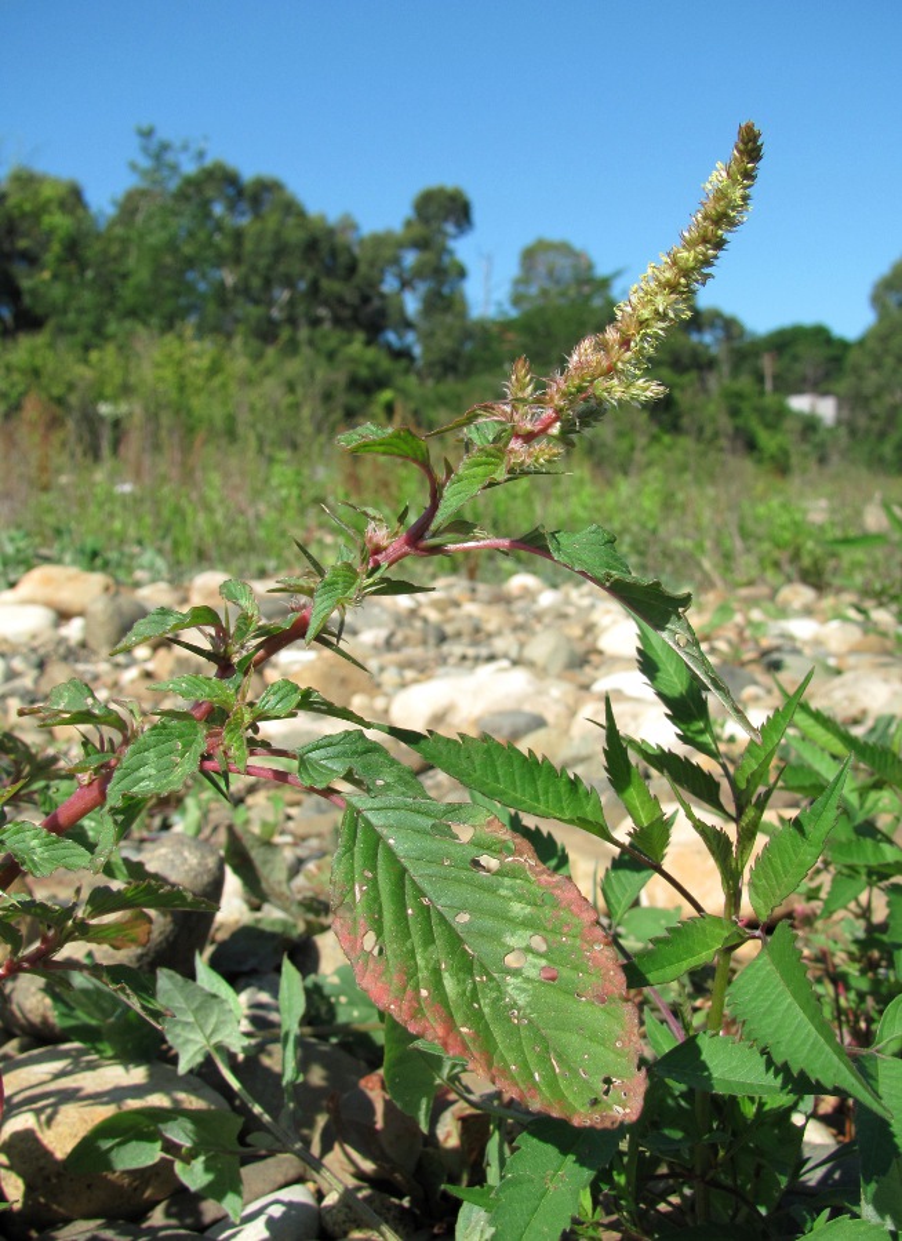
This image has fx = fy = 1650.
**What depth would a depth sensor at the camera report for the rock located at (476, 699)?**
1.38 m.

